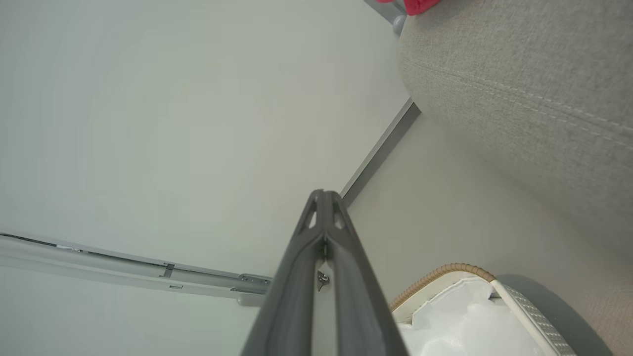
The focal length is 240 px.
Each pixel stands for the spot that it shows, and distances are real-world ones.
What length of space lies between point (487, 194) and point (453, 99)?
33.8cm

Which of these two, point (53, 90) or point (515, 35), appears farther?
point (53, 90)

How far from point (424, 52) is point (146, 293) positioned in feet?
2.852

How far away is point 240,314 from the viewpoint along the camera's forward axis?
73.5cm

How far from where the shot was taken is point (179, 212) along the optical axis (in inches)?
27.37

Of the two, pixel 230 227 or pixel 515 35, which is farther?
pixel 230 227

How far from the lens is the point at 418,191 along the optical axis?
638 millimetres

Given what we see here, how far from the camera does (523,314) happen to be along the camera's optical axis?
10.00 inches

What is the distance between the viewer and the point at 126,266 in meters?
0.699

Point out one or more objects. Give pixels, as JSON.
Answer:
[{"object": "clothing", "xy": [416, 4]}]

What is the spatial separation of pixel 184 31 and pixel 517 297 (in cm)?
71.1

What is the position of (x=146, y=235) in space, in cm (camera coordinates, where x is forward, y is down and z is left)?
(71.5, 17.3, 51.4)

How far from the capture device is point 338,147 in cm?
66.2

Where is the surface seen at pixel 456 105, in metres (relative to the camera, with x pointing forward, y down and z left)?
(0.249, -0.077, -0.146)

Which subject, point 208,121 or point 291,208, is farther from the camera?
point 291,208

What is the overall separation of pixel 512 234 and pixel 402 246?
0.800 feet

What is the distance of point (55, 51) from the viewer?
0.429 m

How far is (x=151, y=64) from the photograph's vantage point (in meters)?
0.487
